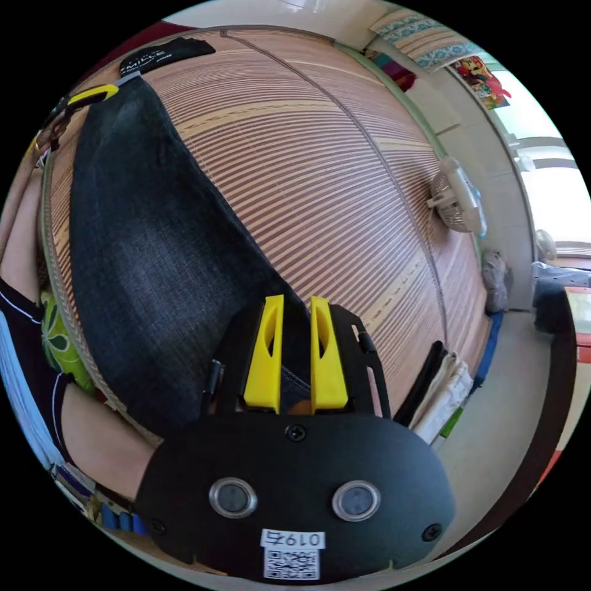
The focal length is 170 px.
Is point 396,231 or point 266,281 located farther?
point 396,231

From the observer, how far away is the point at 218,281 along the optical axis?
26.7 cm

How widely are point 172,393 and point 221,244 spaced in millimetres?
281

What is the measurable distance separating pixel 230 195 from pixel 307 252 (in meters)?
0.186

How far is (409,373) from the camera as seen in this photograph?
49.6 cm

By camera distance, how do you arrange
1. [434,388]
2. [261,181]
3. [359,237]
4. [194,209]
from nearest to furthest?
[194,209], [261,181], [359,237], [434,388]

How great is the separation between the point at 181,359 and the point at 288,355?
0.623 ft

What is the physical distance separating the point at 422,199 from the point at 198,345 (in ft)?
3.010

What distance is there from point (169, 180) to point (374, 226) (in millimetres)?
478

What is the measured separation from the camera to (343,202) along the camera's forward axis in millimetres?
369

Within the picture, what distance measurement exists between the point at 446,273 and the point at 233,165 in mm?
894

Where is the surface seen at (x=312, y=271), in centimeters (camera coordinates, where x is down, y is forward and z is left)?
(-5.5, 34.2, -2.9)

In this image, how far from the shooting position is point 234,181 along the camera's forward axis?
270 millimetres

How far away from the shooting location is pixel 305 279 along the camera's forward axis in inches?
13.26

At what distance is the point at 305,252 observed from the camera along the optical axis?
0.334 meters

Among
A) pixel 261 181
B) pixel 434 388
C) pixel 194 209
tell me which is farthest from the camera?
pixel 434 388

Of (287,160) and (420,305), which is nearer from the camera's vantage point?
(287,160)

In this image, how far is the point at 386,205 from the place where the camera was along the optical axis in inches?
17.17

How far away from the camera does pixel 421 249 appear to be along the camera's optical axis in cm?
51.2

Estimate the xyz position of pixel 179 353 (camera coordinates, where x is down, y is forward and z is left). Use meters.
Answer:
(0.094, 0.245, 0.203)

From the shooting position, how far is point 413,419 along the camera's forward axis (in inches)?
17.44

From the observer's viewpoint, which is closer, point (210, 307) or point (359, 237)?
point (210, 307)

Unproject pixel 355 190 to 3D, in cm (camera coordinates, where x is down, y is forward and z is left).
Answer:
(-28.1, 38.4, -15.0)
